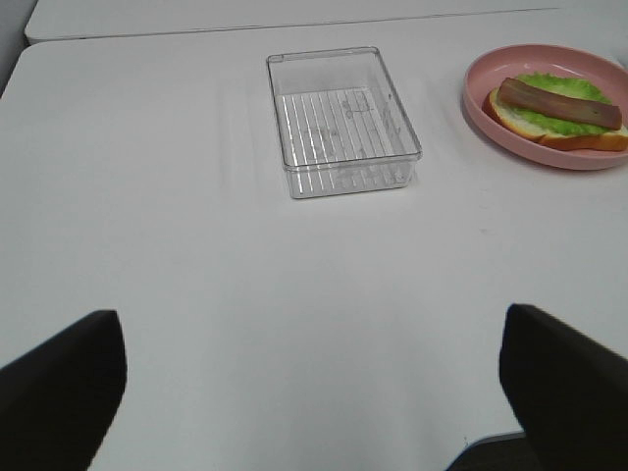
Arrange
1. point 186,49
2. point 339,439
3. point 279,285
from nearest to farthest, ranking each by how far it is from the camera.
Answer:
1. point 339,439
2. point 279,285
3. point 186,49

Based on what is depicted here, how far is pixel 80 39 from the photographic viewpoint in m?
0.67

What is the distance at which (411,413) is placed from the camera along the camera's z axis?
347 millimetres

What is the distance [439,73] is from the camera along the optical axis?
2.049 feet

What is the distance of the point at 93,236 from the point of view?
1.472 feet

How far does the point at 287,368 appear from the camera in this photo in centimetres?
36.8

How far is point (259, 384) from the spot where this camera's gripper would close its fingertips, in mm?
260

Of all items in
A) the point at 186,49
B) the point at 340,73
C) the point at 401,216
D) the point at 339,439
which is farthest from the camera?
the point at 186,49

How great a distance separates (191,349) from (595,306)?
0.33 m

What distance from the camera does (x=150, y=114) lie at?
567mm

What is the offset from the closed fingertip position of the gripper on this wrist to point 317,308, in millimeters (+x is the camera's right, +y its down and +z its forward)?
(5, 47, 281)

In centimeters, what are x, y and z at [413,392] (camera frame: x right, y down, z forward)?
(7.4, 13.1, 35.7)

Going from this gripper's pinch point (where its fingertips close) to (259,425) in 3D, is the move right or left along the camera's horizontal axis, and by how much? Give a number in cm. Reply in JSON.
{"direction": "left", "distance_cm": 3.7}

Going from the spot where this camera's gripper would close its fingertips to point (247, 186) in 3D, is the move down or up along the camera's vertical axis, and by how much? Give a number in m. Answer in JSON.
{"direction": "up", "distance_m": 0.059}

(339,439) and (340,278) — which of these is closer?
(339,439)

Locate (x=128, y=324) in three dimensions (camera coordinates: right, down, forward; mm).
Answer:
(-148, 89, 391)

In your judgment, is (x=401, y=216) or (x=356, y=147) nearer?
(x=401, y=216)

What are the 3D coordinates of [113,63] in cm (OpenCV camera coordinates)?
(-25.8, -19.6, 63.4)

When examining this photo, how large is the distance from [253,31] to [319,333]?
472 mm

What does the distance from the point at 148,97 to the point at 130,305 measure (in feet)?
0.94

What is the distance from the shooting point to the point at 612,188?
0.49 m

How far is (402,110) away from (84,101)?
37.4 centimetres

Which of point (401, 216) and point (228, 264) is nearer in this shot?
point (228, 264)

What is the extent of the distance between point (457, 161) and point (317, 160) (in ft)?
0.49

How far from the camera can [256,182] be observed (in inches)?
19.55

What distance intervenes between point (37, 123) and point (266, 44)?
30.2 cm

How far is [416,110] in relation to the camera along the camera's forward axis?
0.57 meters
